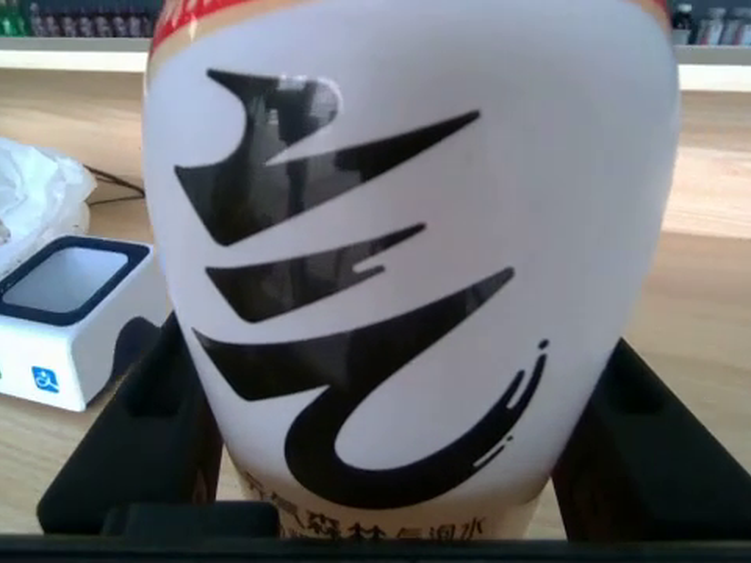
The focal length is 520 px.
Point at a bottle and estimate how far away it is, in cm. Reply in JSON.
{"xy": [406, 307], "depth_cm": 6.0}
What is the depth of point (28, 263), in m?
0.365
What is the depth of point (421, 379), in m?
0.065
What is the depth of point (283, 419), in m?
0.072
